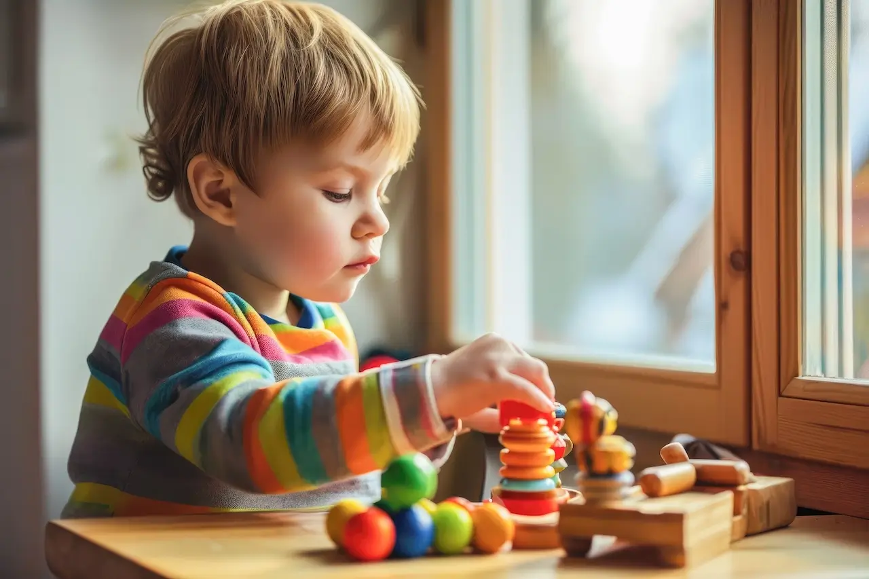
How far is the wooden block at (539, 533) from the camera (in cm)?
96.4
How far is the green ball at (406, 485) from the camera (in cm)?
95.5
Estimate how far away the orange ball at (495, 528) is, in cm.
95.4
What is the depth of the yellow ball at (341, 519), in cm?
95.4
